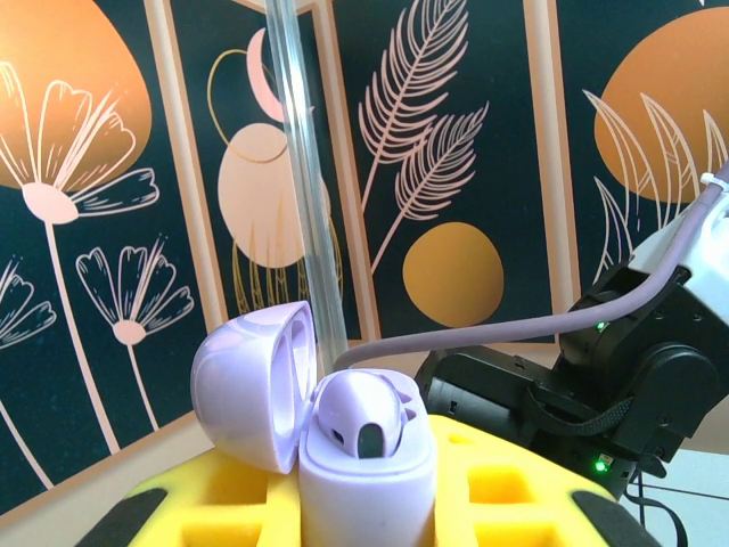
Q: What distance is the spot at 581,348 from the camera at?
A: 24.9cm.
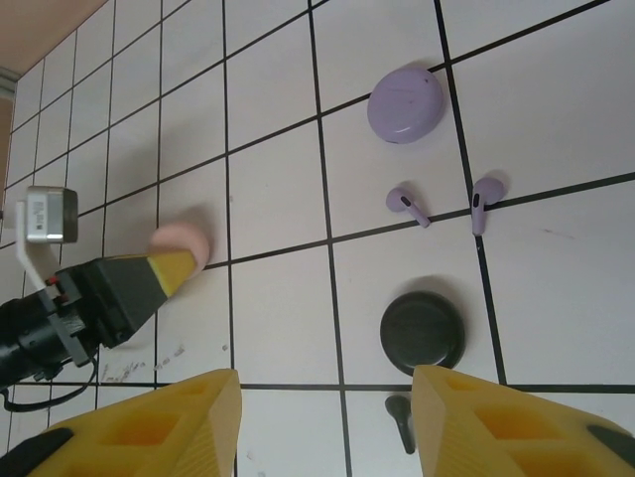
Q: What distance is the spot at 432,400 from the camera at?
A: 7.8cm.
